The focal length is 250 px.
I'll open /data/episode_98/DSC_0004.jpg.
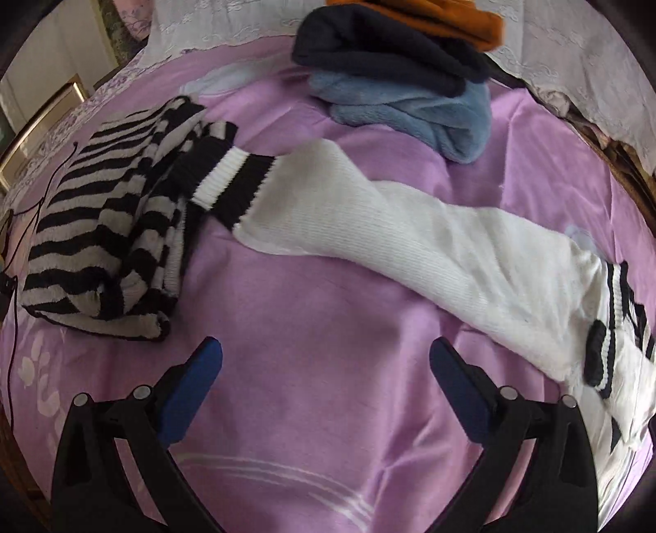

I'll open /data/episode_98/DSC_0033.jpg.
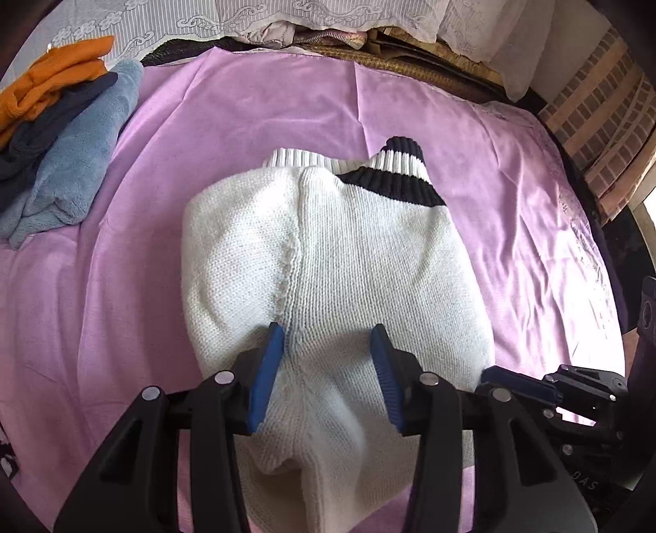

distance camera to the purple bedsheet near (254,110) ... 10.0 inches
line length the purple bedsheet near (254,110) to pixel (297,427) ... 12.5 inches
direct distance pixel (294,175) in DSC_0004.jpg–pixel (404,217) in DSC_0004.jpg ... 2.9 inches
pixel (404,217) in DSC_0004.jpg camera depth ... 5.9 inches
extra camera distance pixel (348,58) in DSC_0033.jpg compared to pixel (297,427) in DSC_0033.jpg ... 11.6 inches
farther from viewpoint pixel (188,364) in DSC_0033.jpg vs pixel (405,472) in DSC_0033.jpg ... pixel (188,364) in DSC_0033.jpg
